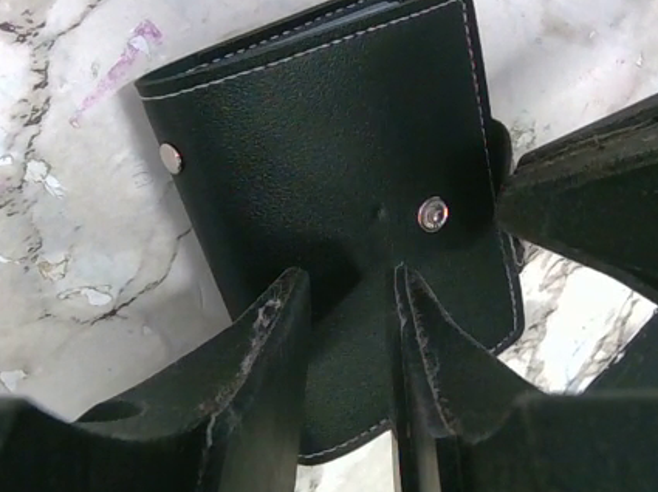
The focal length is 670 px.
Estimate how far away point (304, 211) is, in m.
0.147
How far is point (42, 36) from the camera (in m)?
0.128
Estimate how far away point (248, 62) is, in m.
0.132
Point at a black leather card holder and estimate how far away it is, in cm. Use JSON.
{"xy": [325, 124], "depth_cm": 14.4}
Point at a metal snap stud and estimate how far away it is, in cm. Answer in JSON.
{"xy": [434, 212], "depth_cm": 16.5}
